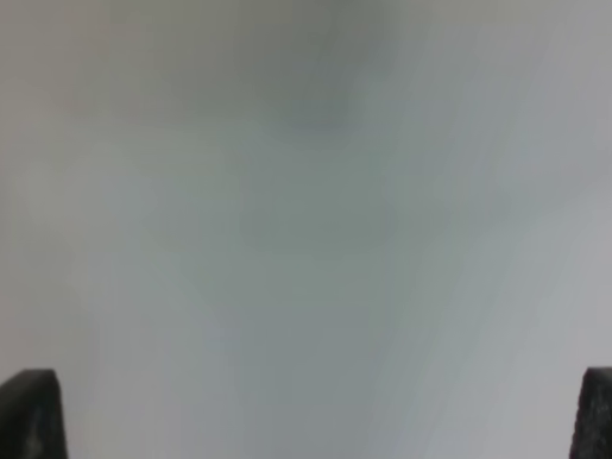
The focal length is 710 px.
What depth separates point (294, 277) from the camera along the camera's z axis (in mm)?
262

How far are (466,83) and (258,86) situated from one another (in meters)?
0.069

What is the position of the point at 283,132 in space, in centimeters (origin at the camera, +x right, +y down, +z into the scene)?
(-0.8, -3.4, 24.9)

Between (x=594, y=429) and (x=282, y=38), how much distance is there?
0.167 m

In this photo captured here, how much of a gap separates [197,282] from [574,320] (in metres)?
0.136

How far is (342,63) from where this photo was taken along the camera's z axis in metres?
0.240

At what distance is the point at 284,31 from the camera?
0.784 feet

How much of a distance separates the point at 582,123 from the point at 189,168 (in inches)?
5.26

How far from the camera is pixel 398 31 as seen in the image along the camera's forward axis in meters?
0.236

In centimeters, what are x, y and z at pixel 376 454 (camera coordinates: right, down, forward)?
(2.7, 8.6, 27.5)

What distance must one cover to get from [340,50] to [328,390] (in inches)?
4.91

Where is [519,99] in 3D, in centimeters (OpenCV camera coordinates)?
(7.0, -4.3, 23.8)

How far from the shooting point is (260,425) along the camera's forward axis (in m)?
0.277

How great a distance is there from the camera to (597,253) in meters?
0.249

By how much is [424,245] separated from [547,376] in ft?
0.214

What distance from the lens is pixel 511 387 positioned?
0.863 ft

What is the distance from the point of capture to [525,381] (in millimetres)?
262

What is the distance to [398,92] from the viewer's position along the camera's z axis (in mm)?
241
